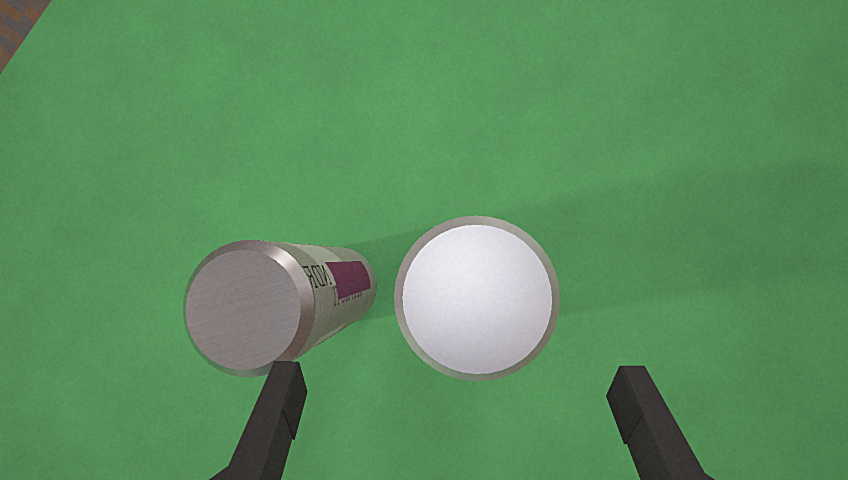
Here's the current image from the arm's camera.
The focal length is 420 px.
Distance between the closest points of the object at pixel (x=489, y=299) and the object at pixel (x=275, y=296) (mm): 29
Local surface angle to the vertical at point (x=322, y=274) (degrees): 0
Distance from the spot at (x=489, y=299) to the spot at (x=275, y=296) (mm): 82
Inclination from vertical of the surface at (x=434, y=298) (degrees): 90
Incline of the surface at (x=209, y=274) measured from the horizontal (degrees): 0
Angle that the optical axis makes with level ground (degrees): 85
